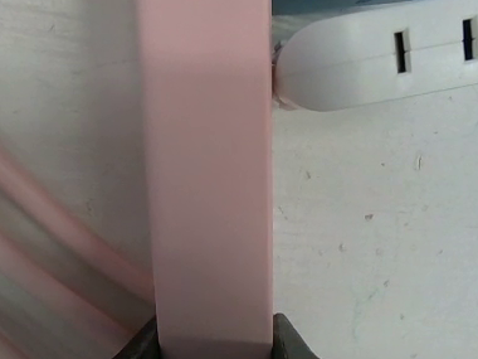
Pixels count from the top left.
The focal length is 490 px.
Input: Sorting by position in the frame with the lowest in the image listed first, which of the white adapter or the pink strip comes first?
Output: The pink strip
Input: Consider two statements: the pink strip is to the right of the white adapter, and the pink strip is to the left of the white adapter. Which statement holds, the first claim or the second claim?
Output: The second claim
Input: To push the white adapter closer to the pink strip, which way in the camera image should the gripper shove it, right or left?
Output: Left
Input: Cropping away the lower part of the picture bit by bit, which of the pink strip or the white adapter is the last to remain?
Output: The white adapter
